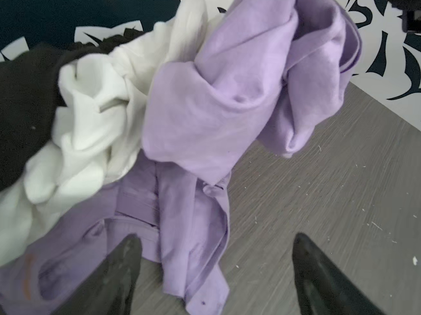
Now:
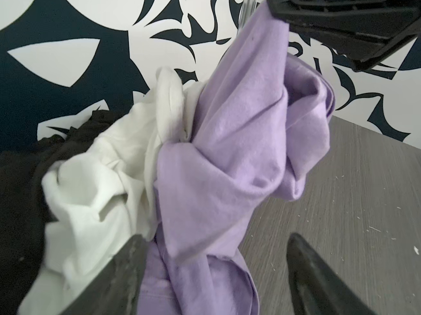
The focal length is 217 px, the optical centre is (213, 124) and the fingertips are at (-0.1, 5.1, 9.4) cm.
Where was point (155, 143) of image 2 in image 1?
[164, 60]
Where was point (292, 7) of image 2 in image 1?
out of view
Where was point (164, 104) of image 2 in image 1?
[181, 25]
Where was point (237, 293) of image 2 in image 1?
[212, 226]
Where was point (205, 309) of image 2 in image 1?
[179, 228]
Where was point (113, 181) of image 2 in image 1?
[119, 86]
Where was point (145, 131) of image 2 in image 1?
[161, 51]
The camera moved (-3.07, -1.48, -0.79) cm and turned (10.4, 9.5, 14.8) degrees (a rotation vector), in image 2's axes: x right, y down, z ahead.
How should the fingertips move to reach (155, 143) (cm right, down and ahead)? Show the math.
Match in image 1: (164, 60)
Lens distortion: small
With the camera's turn undone = (164, 60) rotated by (-10.4, -9.5, -14.8) degrees = (116, 118)
Disparity in x = 116 - 155 = -39 px
Pixels from centre = 116 - 213 = -97 px
Depth = (focal length · move right - pixels from centre · move ahead) / disparity = (217 · (-3.07) - (-97) · (-0.79)) / (-39) = (-666.19 - 76.63) / (-39) = -742.82 / (-39) = 19.0 cm
Right of the camera = (x - centre x) · depth / focal length = (155 - 213) · 19.0 / 217 = -5.1 cm
Down from the camera = (y - centre y) · depth / focal length = (143 - 124) · 19.0 / 217 = 1.7 cm
Offset = (right, down, depth) - fingertips = (-5.1, 1.7, 19.0) - (-0.1, 5.1, 9.4) = (-5.0, -3.4, 9.6) cm
Between the fingers? no
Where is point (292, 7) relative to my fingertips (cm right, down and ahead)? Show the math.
Match in image 1: out of view, so can't triangulate
Depth by eye ≈ 13.1 cm
Right of the camera ≈ 4.8 cm
Down from the camera ≈ -6.6 cm
Offset = (right, down, depth) - fingertips = (4.8, -6.6, 13.1) - (-0.1, 5.1, 9.4) = (4.9, -11.7, 3.7) cm
Between the fingers? no
